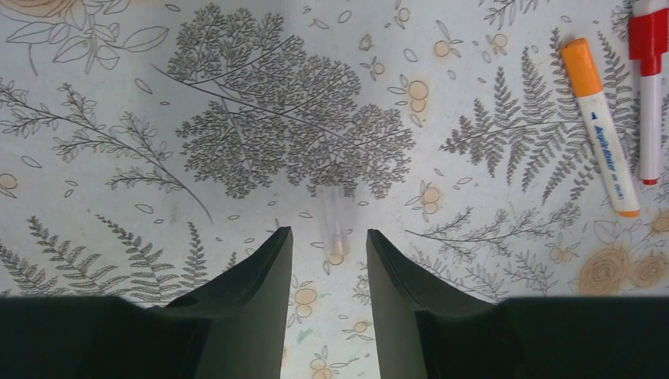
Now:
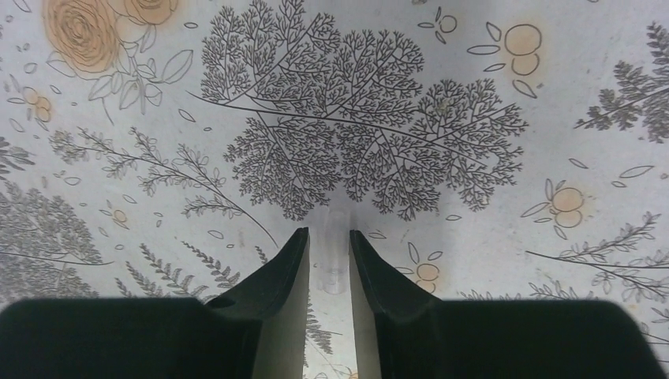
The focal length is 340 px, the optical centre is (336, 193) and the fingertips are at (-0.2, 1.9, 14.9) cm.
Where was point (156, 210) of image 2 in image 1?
[70, 178]
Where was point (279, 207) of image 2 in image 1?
[223, 185]
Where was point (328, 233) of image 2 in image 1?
[263, 210]
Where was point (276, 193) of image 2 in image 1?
[223, 171]
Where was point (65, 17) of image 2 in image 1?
out of view
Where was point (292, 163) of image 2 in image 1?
[244, 147]
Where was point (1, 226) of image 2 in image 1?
out of view
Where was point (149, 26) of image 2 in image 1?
out of view
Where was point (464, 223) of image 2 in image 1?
[370, 207]
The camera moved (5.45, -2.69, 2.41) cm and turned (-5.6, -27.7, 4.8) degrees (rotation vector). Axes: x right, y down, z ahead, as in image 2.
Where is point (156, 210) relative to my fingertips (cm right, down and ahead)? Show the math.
In image 1: (70, 178)
Lens distortion: small
Corrected for the turn = (70, 178) rotated by (5.6, 27.7, -4.8) degrees = (272, 162)
Shift in x = 272 - 156 = 116 px
Pixels from centre = 272 - 336 = -64 px
Depth = (focal length * move right - pixels from centre * move ahead) / shift = (340 * 5.45 - (-64) * 2.41) / 116 = (1853 - (-154.24)) / 116 = 2007.24 / 116 = 17.3 cm
Right of the camera = (x - centre x) * depth / focal length = (156 - 336) * 17.3 / 340 = -9.2 cm
Down from the camera = (y - centre y) * depth / focal length = (210 - 193) * 17.3 / 340 = 0.9 cm
From the fingertips = (right, down, depth) - fingertips = (-9.2, 0.9, 17.3) - (-0.2, 1.9, 14.9) = (-9.0, -1.0, 2.4) cm
Between the fingers? no
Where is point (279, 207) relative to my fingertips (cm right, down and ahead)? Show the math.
In image 1: (223, 185)
Lens distortion: small
Corrected for the turn = (223, 185) rotated by (5.6, 27.7, -4.8) degrees = (390, 154)
Shift in x = 390 - 279 = 111 px
Pixels from centre = 390 - 336 = 54 px
Depth = (focal length * move right - pixels from centre * move ahead) / shift = (340 * 5.45 - 54 * 2.41) / 111 = (1853 - 130.14) / 111 = 1722.86 / 111 = 15.5 cm
Right of the camera = (x - centre x) * depth / focal length = (279 - 336) * 15.5 / 340 = -2.6 cm
Down from the camera = (y - centre y) * depth / focal length = (207 - 193) * 15.5 / 340 = 0.6 cm
From the fingertips = (right, down, depth) - fingertips = (-2.6, 0.6, 15.5) - (-0.2, 1.9, 14.9) = (-2.4, -1.3, 0.6) cm
Between the fingers? maybe
